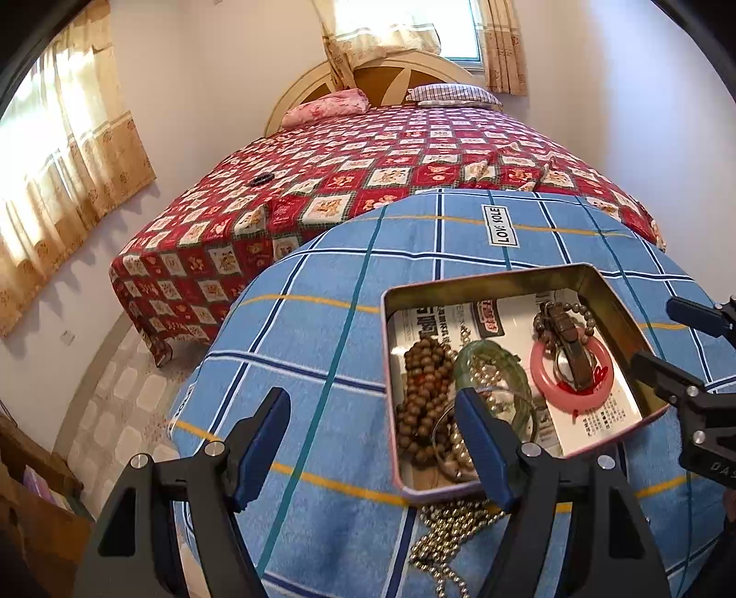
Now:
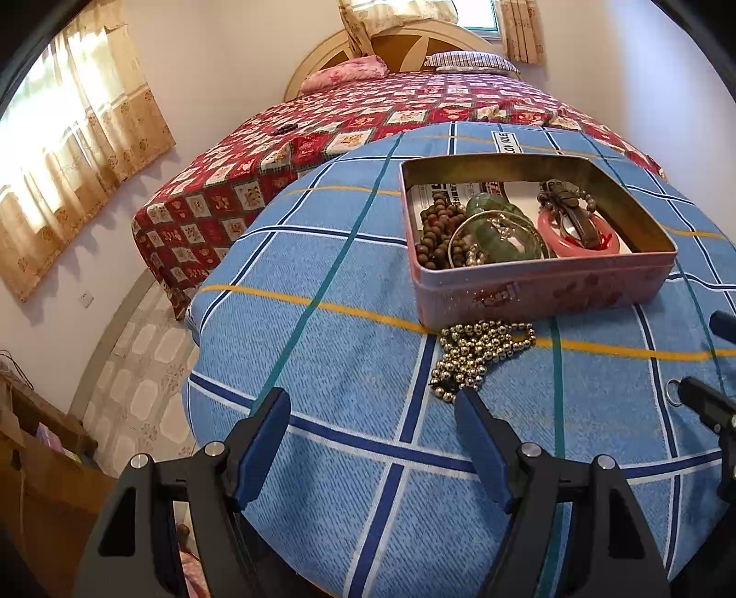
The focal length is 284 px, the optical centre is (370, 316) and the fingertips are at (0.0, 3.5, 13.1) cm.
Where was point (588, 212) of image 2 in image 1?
[585, 338]
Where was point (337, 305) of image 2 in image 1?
[320, 477]
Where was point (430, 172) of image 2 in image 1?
[415, 298]
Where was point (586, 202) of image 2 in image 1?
[584, 318]
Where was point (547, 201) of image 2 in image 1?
[544, 331]
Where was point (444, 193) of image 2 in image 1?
[431, 320]
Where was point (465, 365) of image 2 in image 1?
[441, 545]
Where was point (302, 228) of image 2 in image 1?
[276, 363]
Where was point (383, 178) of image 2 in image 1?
[363, 287]
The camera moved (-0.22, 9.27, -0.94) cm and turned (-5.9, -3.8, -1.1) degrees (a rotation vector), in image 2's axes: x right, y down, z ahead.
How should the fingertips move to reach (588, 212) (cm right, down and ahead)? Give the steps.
Match in image 1: (585, 338)
Lens distortion: too large to triangulate
Estimated depth ≈ 18.0 cm
Right of the camera ≈ 18.9 cm
Down from the camera ≈ -9.1 cm
From the fingertips = (right, down, depth) − fingertips = (18.9, -9.1, 18.0) − (0.0, 3.5, 13.1) = (18.9, -12.6, 4.9) cm
Between the fingers? no
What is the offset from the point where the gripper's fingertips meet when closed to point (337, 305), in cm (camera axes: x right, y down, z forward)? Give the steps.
Match in image 1: (320, 477)
Lens distortion: too large to triangulate
Estimated depth ≈ 18.0 cm
Right of the camera = (x − centre x) × depth ÷ focal length = (337 − 370) × 18.0 ÷ 284 = -2.1 cm
Down from the camera = (y − centre y) × depth ÷ focal length = (305 − 316) × 18.0 ÷ 284 = -0.7 cm
From the fingertips = (right, down, depth) − fingertips = (-2.1, -0.7, 18.0) − (0.0, 3.5, 13.1) = (-2.1, -4.2, 4.9) cm
Between the fingers? no
